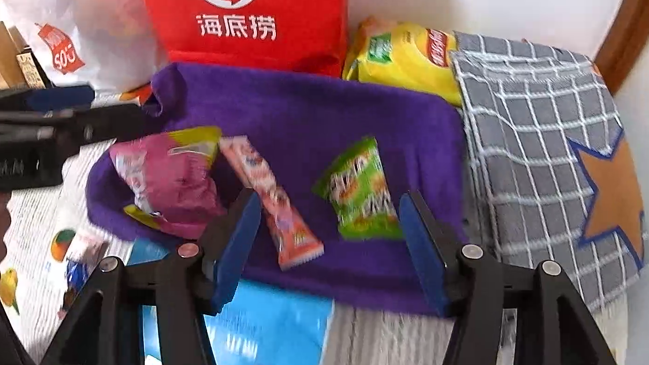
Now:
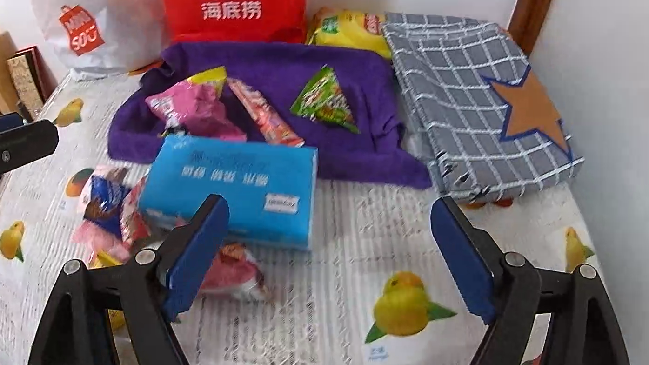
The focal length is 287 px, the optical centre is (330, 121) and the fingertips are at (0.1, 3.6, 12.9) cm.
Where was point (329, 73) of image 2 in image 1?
[371, 149]
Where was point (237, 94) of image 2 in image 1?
[234, 169]
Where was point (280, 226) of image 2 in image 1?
out of view
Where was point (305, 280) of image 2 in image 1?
out of view
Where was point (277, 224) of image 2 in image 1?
out of view
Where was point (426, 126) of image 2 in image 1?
[497, 237]
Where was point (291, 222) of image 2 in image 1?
out of view
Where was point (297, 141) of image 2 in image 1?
[314, 248]
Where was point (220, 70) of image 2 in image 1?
[212, 130]
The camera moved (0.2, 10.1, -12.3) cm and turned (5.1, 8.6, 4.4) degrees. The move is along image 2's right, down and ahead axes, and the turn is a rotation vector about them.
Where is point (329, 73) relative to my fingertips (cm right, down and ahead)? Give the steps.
In image 1: (371, 149)
Lens distortion: small
With the camera's turn undone = (371, 149) rotated by (-5.1, -8.6, -4.4) degrees = (331, 173)
Parallax in y = 173 − 73 = 100 px
Pixels from centre = 173 − 121 = 52 px
Depth = (focal length × move down − pixels from centre × move ahead) / parallax = (287 × 10.1 − 52 × (-12.3)) / 100 = (2898.7 − (-639.6)) / 100 = 3538.3 / 100 = 35.4 cm
Right of the camera = (x − centre x) × depth / focal length = (329 − 330) × 35.4 / 287 = -0.1 cm
Down from the camera = (y − centre y) × depth / focal length = (73 − 121) × 35.4 / 287 = -5.9 cm
Offset = (right, down, depth) − fingertips = (-0.1, -5.9, 35.4) − (0.1, 3.6, 12.9) = (-0.2, -9.5, 22.5) cm
Would the fingertips close on that exact spot? no
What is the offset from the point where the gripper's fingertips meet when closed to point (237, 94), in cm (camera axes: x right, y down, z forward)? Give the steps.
In image 1: (234, 169)
Lens distortion: small
With the camera's turn undone = (234, 169) rotated by (-5.1, -8.6, -4.4) degrees = (186, 209)
Parallax in y = 209 − 94 = 115 px
Pixels from centre = 209 − 121 = 88 px
Depth = (focal length × move down − pixels from centre × move ahead) / parallax = (287 × 10.1 − 88 × (-12.3)) / 115 = (2898.7 − (-1082.4)) / 115 = 3981.1 / 115 = 34.6 cm
Right of the camera ≈ -11.7 cm
Down from the camera ≈ -3.4 cm
Offset = (right, down, depth) − fingertips = (-11.7, -3.4, 34.6) − (0.1, 3.6, 12.9) = (-11.8, -7.0, 21.7) cm
Would the fingertips close on that exact spot? no
